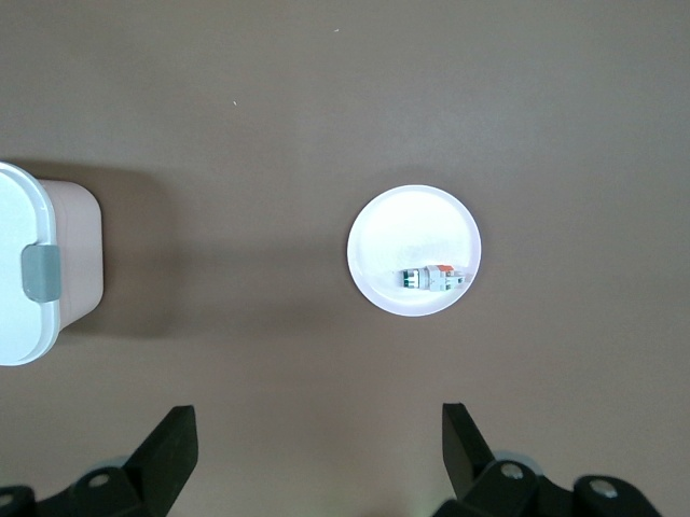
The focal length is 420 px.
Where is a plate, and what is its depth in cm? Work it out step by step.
Location: (413, 226)
Opposite edges: (347, 250), (480, 250)
Size in the image = 480 − 347 = 133 px
True size ≈ 18.3 cm
Distance from the camera = focal length × true size ÷ size in the image = 420 × 18.3 ÷ 133 = 57.8 cm
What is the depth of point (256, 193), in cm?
58.9
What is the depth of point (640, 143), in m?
0.553
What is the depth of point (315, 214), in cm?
59.0
